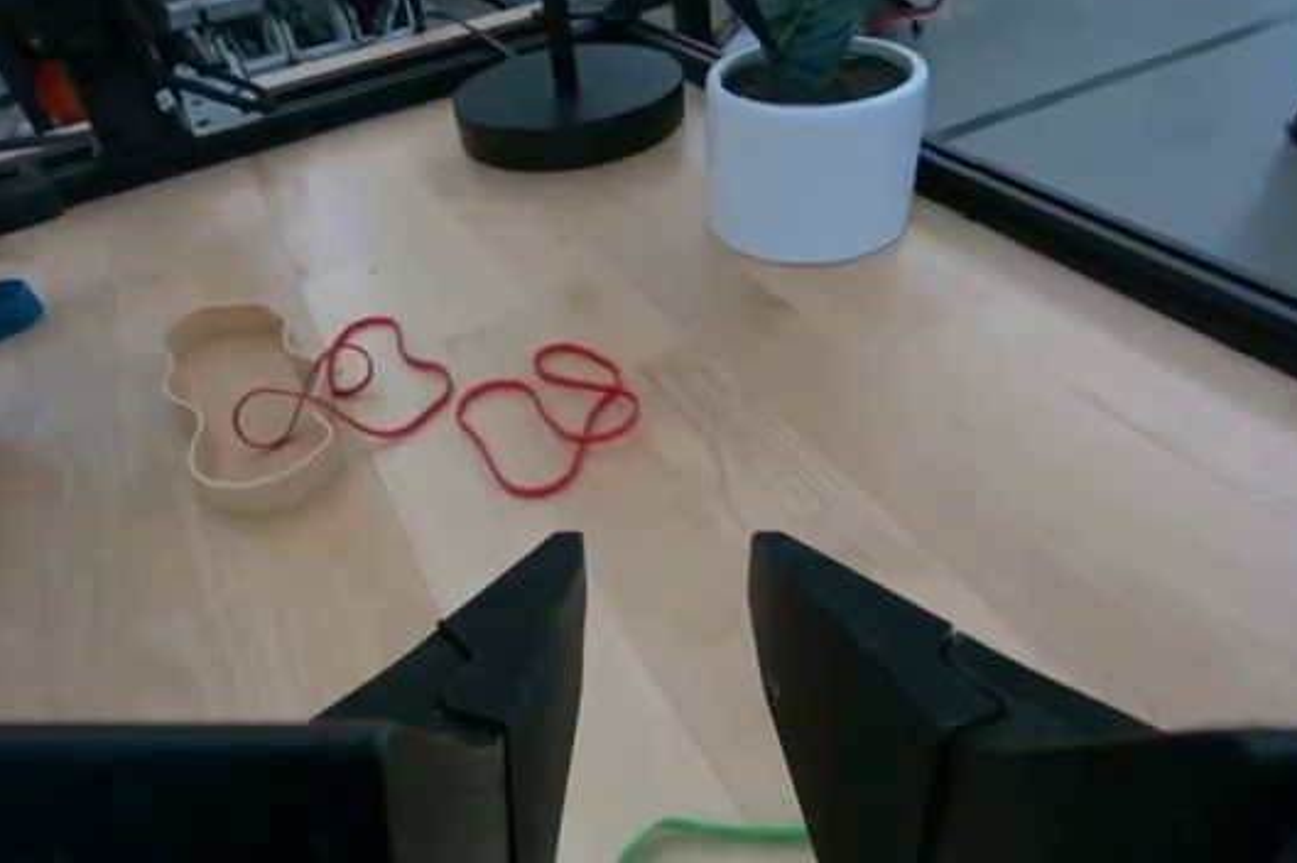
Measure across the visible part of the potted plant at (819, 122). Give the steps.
Real span ≈ 9.3 cm
Endpoints: (707, 122), (923, 122)
Apparent span = 923 − 707 = 216 px
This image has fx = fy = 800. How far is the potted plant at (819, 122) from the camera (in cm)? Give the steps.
Depth = focal length × real span / apparent span = 800 × 9.3 / 216 = 34.4 cm
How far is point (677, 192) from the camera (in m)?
0.44
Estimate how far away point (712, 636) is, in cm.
23.3
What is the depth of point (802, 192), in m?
0.35
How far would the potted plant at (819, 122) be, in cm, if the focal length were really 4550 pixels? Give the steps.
Depth = focal length × real span / apparent span = 4550 × 9.3 / 216 = 195.9 cm
